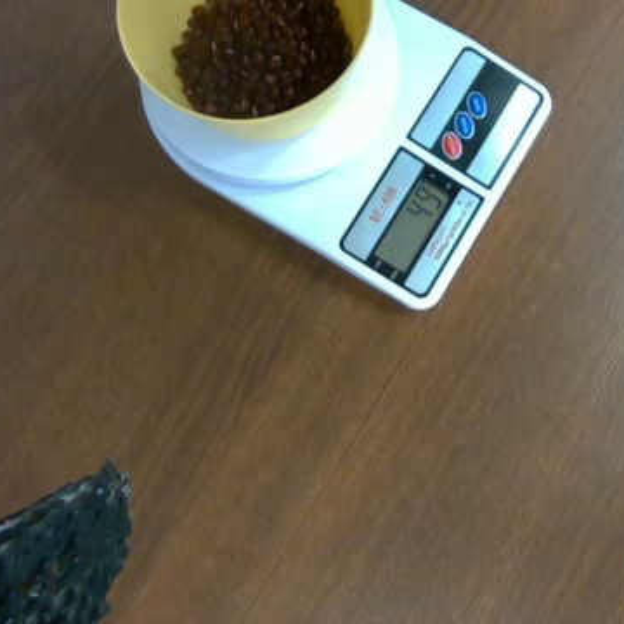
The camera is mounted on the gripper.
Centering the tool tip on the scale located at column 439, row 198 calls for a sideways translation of 0.9 inches to the right.
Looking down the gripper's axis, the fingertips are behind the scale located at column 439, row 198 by 9.5 inches.
